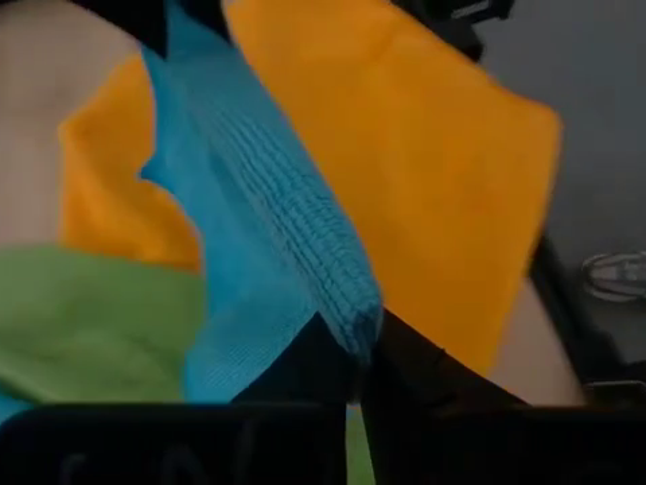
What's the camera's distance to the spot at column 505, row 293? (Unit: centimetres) 23.1 cm or so.
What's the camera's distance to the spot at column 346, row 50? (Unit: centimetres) 28.9 cm or so.
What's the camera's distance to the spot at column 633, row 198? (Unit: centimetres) 110.8 cm or so.
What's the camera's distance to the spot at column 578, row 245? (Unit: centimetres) 107.9 cm or so.
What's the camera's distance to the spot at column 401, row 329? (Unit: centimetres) 8.5 cm or so.
